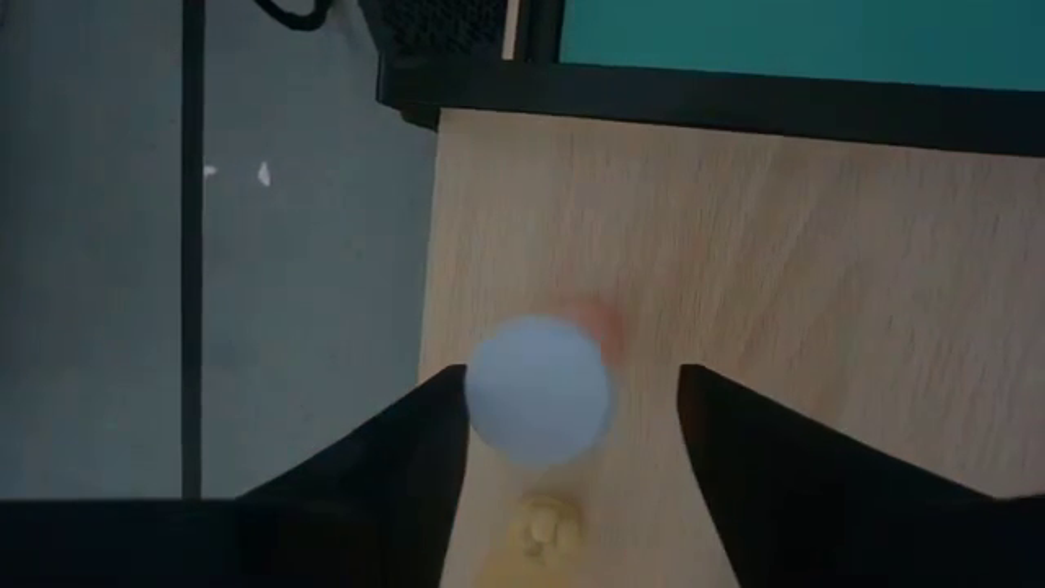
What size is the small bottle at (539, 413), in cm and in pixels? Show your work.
Physical span ≈ 2.5 cm
Edge pixels: (539, 316), (539, 467)
Span in pixels = 467 − 316 = 151 px
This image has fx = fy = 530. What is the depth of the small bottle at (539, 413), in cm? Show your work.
Distance from the camera = focal length × physical span / span in pixels = 530 × 2.5 / 151 = 8.8 cm
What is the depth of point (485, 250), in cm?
15.3
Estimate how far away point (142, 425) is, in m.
1.64
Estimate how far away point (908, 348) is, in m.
0.13
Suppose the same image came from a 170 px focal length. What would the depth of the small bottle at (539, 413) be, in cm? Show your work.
Distance from the camera = focal length × physical span / span in pixels = 170 × 2.5 / 151 = 2.8 cm
